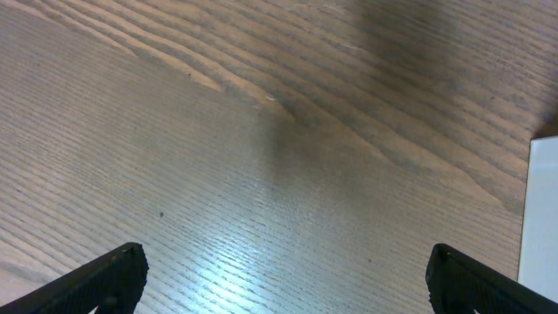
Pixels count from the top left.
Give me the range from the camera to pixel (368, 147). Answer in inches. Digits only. 9
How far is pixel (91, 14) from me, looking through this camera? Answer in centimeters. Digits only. 24
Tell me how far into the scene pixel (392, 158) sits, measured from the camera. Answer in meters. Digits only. 0.22
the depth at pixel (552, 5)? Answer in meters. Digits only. 0.21
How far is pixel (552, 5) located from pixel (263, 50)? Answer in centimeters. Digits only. 22
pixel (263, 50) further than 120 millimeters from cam Yes
